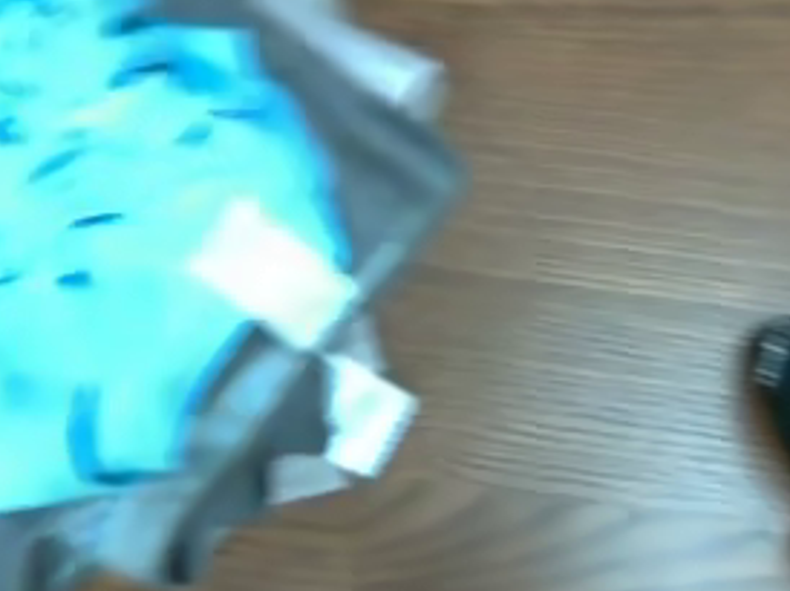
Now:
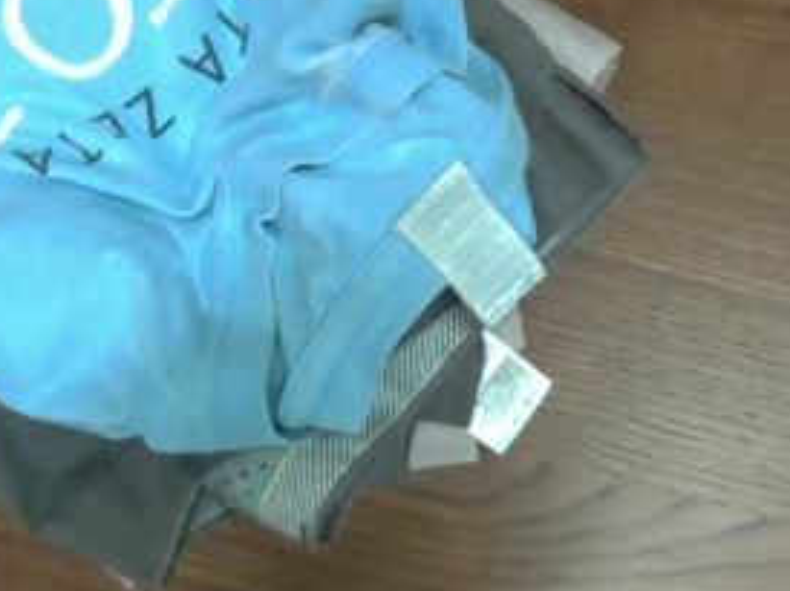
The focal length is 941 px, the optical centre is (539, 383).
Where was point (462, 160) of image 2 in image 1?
[249, 194]
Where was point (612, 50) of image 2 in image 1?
[426, 68]
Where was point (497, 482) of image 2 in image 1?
[372, 507]
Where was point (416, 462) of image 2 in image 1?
[281, 495]
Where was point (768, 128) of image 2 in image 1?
[605, 127]
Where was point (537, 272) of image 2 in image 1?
[356, 294]
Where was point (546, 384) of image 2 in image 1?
[413, 404]
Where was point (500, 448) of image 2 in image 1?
[370, 472]
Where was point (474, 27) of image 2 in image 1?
[268, 63]
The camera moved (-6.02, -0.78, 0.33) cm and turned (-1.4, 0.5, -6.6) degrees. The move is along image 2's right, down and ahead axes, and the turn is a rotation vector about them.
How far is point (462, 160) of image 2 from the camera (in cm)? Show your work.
Same point in image 1: (249, 194)
Lens distortion: small
Corrected for the turn = (249, 194) rotated by (1.4, -0.5, 6.6) degrees = (264, 137)
Shift in x = 264 - 462 = -198 px
Pixels from centre = 264 - 539 = -275 px
Depth = (focal length * move right - pixels from centre * move ahead) / shift = (941 * (-6.02) - (-275) * 0.33) / (-198) = (-5664.82 - (-90.75)) / (-198) = -5574.07 / (-198) = 28.2 cm
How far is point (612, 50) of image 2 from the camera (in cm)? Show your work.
Same point in image 1: (426, 68)
Lens distortion: small
Corrected for the turn = (426, 68) rotated by (1.4, -0.5, 6.6) degrees = (455, 30)
Shift in x = 455 - 612 = -157 px
Pixels from centre = 455 - 539 = -84 px
Depth = (focal length * move right - pixels from centre * move ahead) / shift = (941 * (-6.02) - (-84) * 0.33) / (-157) = (-5664.82 - (-27.72)) / (-157) = -5637.1 / (-157) = 35.9 cm
